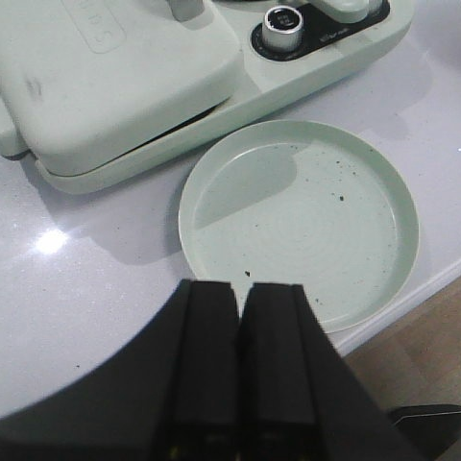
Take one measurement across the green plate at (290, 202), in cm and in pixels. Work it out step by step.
True span ≈ 18.4 cm
Edges: (186, 185), (415, 255)
Apparent span = sqrt((415 - 186)^2 + (255 - 185)^2) = 239 px
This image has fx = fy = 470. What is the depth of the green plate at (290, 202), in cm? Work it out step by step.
Depth = focal length * true span / apparent span = 470 * 18.4 / 239 = 36.2 cm
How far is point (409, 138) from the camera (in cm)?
42.6
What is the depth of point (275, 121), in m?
0.403
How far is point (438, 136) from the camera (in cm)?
42.7
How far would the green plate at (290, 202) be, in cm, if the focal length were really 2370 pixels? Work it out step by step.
Depth = focal length * true span / apparent span = 2370 * 18.4 / 239 = 182.5 cm
